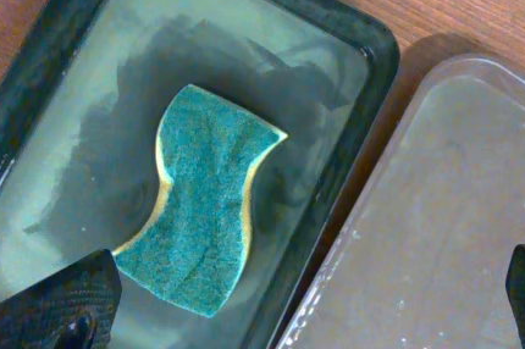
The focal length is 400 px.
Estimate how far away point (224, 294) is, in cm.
22.1
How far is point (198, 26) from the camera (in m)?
0.26
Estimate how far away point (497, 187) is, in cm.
28.4
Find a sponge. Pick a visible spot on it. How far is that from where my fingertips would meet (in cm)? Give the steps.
Where the fingertips would meet: pixel (312, 270), depth ≈ 9.5 cm
Sponge: pixel (183, 256), depth ≈ 21.8 cm
Forward = object depth − fingertip depth = 21.8 − 9.5 = 12.3 cm
Right of the fingertips ≈ -7.2 cm
Down from the fingertips ≈ 3.6 cm
Distance = √(forward² + right² + down²) = √(12.3² + (-7.2)² + 3.6²) = 14.7 cm
